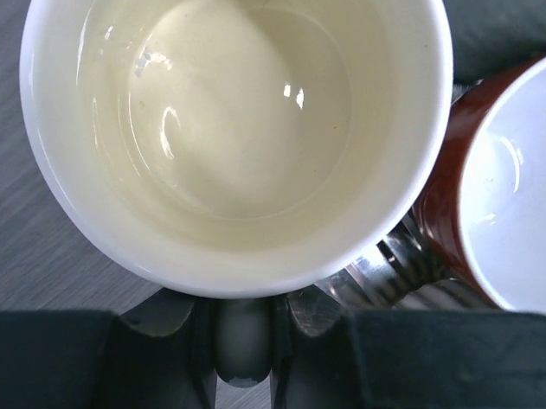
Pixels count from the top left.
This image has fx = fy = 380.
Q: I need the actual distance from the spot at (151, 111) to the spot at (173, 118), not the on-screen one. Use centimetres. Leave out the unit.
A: 0.7
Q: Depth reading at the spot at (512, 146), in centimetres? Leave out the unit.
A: 21.1
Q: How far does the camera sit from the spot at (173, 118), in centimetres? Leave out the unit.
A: 12.6
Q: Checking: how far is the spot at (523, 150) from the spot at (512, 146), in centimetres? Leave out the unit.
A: 0.6
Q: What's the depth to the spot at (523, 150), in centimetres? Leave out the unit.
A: 20.7
